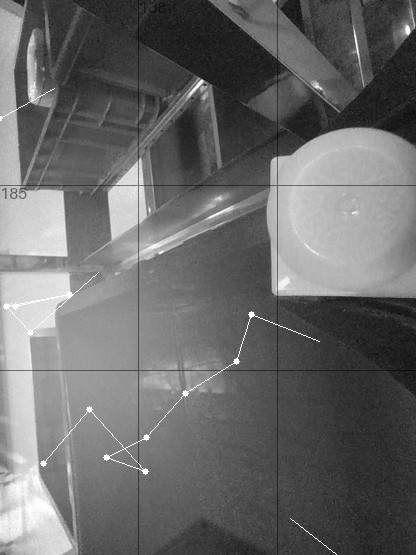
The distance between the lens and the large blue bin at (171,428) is 0.49 m.
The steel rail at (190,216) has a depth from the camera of 0.55 m.
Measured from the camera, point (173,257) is 0.24 m away.
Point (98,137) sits 0.64 m from the camera.
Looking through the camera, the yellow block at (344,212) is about 0.06 m away.
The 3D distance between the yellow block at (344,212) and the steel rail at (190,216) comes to 0.49 m.
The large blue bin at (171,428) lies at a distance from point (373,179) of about 0.50 m.
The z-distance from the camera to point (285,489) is 0.38 m.
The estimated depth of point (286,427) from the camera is 0.38 m.
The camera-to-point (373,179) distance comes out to 0.06 m.
